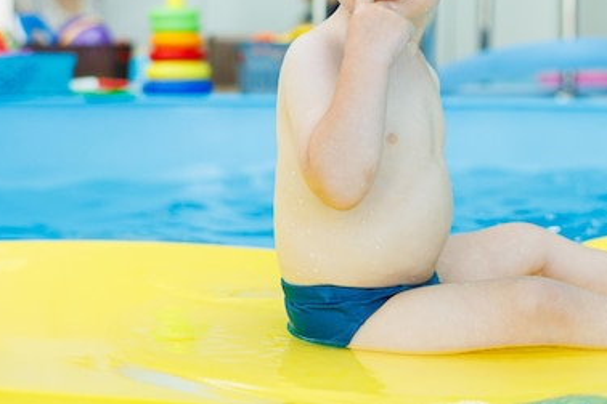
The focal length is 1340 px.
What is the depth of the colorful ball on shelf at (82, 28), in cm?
441.4
